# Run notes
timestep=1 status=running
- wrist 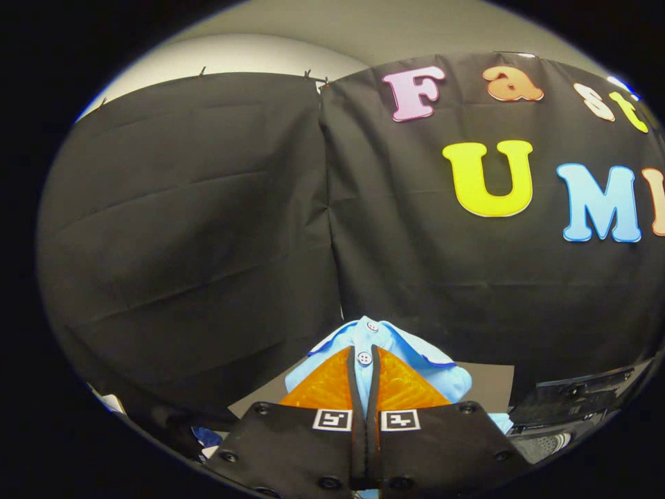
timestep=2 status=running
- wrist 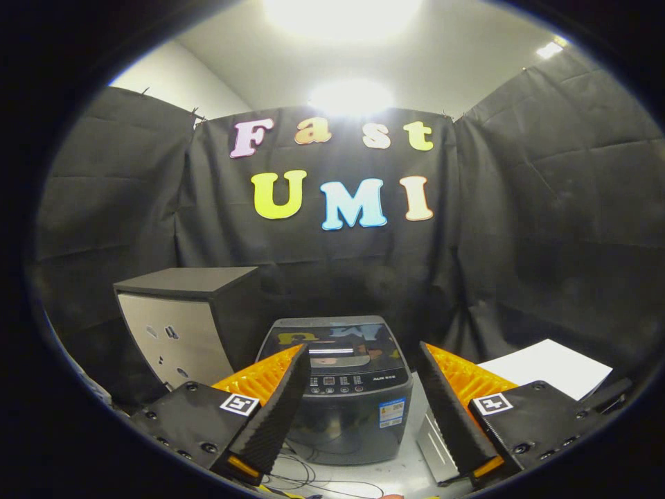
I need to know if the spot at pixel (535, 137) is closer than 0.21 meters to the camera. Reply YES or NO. NO
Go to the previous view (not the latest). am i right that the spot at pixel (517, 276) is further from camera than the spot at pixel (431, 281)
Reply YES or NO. NO
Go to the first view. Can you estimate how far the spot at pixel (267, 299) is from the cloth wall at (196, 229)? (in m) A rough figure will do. 0.38
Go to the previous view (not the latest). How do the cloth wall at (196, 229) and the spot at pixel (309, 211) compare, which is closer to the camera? cloth wall at (196, 229)
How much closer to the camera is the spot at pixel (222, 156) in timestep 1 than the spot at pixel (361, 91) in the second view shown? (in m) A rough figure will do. 1.39
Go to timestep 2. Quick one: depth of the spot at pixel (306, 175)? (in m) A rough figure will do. 1.25
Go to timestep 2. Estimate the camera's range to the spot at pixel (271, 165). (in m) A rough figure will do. 1.26
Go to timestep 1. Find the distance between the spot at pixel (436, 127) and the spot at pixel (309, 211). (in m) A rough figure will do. 0.62
